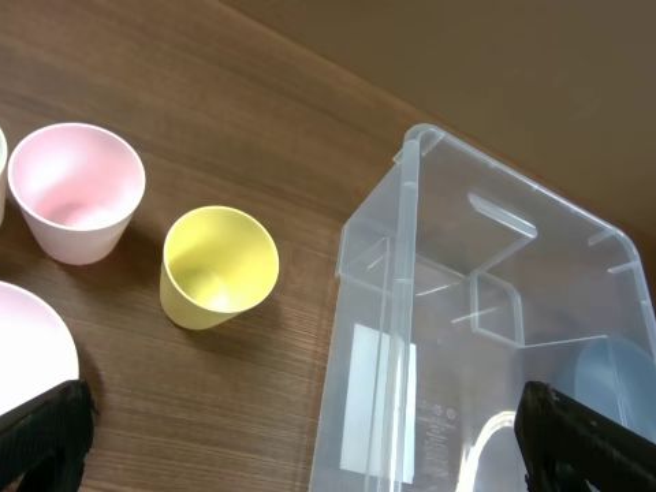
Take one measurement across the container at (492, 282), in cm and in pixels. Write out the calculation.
Actual span ~ 28.4 cm
Edge pixels: (338, 308), (651, 308)
Apparent span = 651 - 338 = 313 px
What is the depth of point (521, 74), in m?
0.540
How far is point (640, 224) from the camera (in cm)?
72.8
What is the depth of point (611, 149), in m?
0.611
